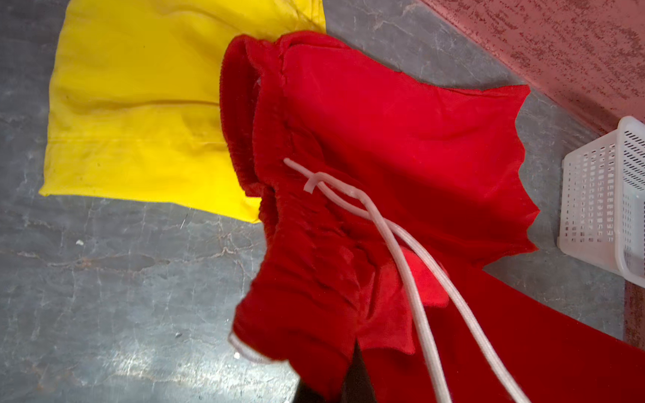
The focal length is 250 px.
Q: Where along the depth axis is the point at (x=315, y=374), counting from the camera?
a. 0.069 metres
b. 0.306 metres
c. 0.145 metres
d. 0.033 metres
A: a.
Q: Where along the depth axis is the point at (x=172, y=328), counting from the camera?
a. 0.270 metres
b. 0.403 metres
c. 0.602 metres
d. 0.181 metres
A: a.
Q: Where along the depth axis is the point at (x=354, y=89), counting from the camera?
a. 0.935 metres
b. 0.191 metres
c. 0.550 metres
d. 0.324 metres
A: d.
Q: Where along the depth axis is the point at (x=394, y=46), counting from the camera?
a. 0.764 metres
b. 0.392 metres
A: b.
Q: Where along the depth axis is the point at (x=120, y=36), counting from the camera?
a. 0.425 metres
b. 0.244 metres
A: b.
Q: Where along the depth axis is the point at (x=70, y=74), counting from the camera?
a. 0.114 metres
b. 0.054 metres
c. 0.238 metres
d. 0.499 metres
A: c.
